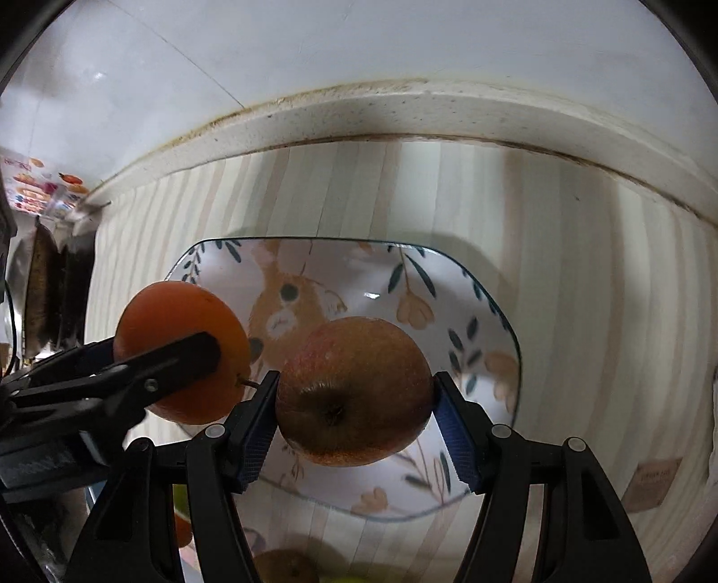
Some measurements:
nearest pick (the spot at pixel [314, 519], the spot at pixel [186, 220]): The spot at pixel [314, 519].
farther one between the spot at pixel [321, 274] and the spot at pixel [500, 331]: The spot at pixel [321, 274].
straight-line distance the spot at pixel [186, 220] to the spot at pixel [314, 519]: 303 millimeters.
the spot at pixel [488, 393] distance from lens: 124 millimeters.
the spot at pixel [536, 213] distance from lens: 141 millimeters.
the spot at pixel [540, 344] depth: 135 millimeters.
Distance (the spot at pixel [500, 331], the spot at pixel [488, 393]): 32 millimeters.
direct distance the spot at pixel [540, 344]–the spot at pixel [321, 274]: 138 millimeters.
